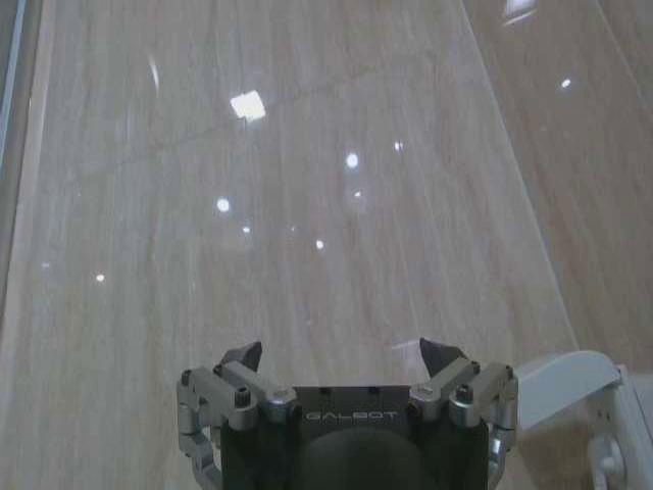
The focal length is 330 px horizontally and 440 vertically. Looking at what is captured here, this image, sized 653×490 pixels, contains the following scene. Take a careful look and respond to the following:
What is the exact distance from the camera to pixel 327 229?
590 millimetres

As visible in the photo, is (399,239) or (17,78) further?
(17,78)

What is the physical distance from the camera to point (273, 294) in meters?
0.57

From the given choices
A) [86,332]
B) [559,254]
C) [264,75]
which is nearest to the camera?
[559,254]

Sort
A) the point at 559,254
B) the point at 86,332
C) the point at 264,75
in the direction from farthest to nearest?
the point at 264,75 > the point at 86,332 > the point at 559,254

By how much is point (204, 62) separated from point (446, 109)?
54.9cm

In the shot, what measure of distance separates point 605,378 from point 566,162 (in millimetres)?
227

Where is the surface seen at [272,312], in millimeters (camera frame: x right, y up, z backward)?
(-102, -75, -560)

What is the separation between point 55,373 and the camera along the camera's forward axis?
0.60 meters

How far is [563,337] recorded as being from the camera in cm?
46.4

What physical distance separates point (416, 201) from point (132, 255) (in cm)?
56.1

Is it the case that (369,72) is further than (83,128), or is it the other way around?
(83,128)

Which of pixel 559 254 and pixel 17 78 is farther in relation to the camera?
pixel 17 78

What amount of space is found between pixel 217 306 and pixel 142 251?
0.20m

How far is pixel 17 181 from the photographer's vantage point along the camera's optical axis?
0.76 m

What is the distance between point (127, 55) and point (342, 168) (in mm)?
622

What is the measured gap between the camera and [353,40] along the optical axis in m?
0.70

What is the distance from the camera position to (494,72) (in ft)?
1.93

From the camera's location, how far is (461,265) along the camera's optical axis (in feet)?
1.72

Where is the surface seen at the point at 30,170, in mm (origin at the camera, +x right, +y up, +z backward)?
(-730, 151, -774)

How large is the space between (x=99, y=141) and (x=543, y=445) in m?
0.97

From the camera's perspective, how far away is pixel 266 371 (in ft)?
1.72

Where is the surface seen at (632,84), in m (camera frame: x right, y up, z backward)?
(0.402, 0.172, -0.439)
